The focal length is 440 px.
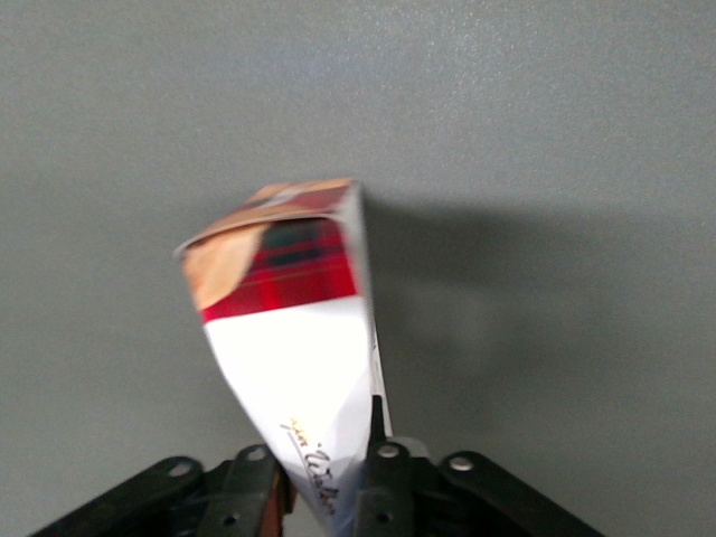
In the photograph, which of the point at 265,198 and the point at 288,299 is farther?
the point at 265,198

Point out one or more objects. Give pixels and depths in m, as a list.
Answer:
- red cookie box (291,326): 0.113 m

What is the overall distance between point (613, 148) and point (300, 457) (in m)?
0.153

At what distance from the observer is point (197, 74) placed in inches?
6.98

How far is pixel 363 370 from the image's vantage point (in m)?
0.114

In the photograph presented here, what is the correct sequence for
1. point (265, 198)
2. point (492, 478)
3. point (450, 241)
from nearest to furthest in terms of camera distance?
point (492, 478), point (265, 198), point (450, 241)

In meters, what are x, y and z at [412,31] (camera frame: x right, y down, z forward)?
(0.019, -0.090, 0.160)

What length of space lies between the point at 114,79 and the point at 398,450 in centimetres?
18.6

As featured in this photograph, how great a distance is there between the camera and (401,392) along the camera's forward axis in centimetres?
20.3

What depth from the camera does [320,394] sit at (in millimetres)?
114

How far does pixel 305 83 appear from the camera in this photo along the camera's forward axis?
0.171 m

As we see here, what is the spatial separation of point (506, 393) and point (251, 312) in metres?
0.132

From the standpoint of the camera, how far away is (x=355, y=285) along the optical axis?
0.113 meters

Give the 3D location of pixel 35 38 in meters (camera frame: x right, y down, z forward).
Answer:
(-0.138, -0.100, 0.184)

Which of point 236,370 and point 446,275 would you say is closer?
point 236,370

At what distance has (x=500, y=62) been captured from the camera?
0.520ft

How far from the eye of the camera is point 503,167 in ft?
0.552

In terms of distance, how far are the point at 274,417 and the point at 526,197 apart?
124 millimetres
